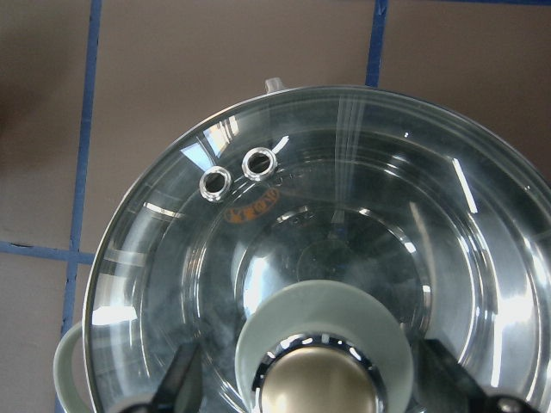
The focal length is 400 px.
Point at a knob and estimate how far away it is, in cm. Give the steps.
Position in the image: (320, 390)
Edge pixels: (264, 379), (371, 379)
Size in the image = 371 - 264 = 107 px
Real size ≈ 3.4 cm
Depth = focal length × real size / size in the image = 400 × 3.4 / 107 = 12.7 cm
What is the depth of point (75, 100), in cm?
35.1
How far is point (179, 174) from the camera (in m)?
0.206
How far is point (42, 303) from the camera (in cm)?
35.8
